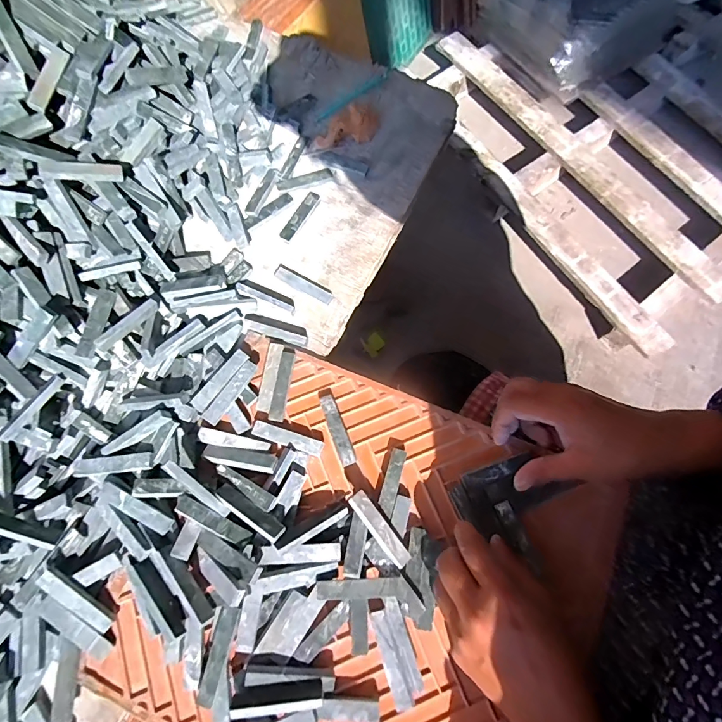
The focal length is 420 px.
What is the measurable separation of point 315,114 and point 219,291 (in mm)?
244

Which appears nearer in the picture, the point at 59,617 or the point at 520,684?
the point at 520,684

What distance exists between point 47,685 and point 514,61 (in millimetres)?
1336

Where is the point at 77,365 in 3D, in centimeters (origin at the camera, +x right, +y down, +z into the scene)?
(-24.5, 0.4, 36.6)

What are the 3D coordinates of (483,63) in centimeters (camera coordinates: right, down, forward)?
(29.2, -71.0, 101.0)

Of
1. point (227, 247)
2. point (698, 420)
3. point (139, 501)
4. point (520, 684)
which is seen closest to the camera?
point (520, 684)

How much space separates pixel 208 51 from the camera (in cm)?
48.0

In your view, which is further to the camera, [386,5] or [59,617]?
[386,5]

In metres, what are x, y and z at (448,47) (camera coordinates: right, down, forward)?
(0.214, -0.762, 1.031)

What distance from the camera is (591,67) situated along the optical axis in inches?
36.29

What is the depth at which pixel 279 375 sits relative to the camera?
0.38m

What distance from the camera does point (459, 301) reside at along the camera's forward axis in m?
0.92

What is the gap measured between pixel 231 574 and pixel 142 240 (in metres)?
0.30

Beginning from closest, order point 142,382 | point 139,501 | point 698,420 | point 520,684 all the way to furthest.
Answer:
point 520,684 → point 698,420 → point 139,501 → point 142,382

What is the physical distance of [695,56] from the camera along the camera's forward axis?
43.92 inches

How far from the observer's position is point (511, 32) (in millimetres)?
971

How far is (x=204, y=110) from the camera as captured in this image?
44.2 cm

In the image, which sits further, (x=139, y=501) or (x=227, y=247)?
(x=227, y=247)

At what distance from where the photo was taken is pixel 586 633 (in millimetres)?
308

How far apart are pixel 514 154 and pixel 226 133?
2.809ft

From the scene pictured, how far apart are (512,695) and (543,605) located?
56 millimetres

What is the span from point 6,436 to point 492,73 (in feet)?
3.80

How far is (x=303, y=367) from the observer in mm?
395
